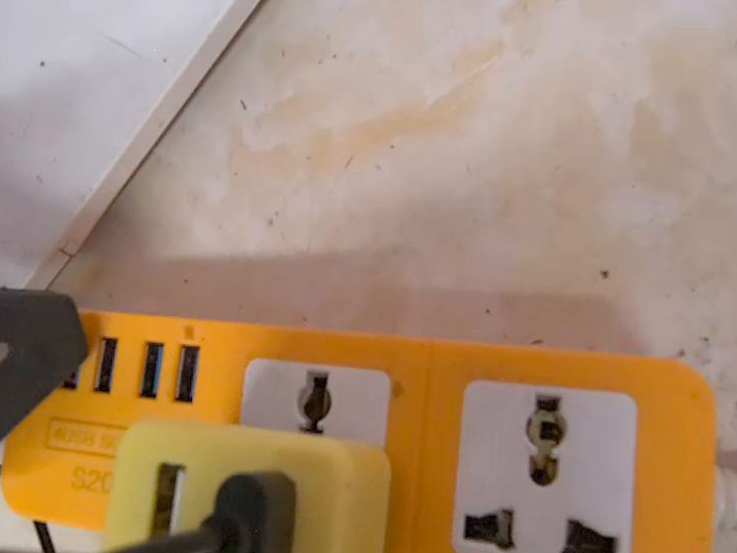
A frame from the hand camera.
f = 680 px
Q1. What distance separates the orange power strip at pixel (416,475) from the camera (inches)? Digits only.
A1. 5.6

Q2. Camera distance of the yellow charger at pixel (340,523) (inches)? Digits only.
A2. 3.9

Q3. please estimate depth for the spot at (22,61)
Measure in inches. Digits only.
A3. 8.3

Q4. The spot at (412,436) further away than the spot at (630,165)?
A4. No.

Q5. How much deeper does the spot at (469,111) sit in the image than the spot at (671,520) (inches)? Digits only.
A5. 2.5

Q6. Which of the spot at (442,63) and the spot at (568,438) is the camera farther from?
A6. spot at (442,63)

